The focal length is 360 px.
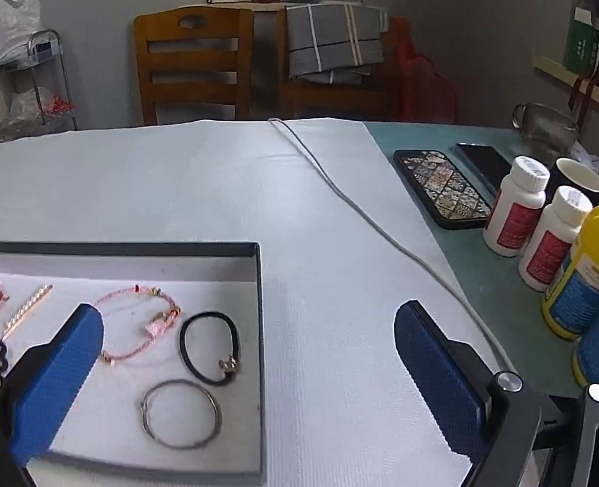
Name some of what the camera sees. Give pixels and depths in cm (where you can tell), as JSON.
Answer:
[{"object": "shallow grey tray", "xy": [259, 335]}, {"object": "white desk", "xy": [190, 186], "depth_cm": 39.7}]

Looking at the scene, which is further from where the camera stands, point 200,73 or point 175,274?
point 200,73

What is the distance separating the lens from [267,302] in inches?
10.97

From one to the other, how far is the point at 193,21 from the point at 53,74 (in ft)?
1.77

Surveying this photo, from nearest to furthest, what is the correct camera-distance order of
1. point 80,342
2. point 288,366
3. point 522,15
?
point 80,342
point 288,366
point 522,15

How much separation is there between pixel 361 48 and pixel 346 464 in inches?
42.18

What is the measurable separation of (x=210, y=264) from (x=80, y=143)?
0.38 meters

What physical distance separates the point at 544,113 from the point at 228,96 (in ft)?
3.02

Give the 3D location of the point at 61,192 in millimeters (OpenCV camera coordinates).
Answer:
(-290, -59, 375)

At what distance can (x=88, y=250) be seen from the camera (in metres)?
0.26

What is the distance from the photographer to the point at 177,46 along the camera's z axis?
102.6 centimetres

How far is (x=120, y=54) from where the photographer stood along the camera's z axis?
103.3 centimetres

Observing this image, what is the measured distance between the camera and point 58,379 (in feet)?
0.24

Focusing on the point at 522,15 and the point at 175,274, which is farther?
the point at 522,15

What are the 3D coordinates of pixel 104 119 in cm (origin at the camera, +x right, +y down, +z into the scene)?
(-73.7, -46.6, 118.3)

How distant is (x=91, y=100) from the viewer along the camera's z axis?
3.664 ft

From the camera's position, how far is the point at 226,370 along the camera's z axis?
0.22 meters

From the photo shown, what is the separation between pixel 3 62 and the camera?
743 millimetres
